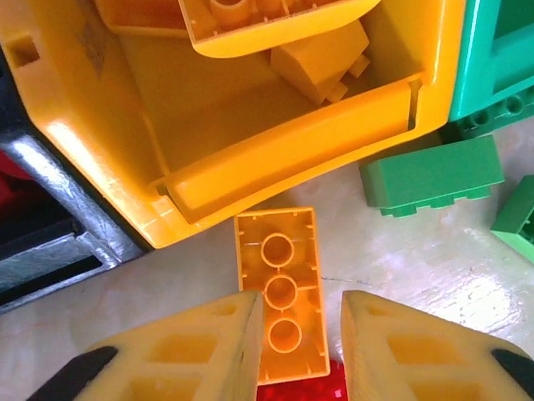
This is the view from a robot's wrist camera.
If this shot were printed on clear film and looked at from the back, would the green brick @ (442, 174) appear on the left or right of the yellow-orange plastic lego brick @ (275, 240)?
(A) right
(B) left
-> B
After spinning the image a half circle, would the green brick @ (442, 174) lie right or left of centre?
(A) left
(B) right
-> A
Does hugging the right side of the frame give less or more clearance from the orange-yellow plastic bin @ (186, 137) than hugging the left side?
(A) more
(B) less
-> A
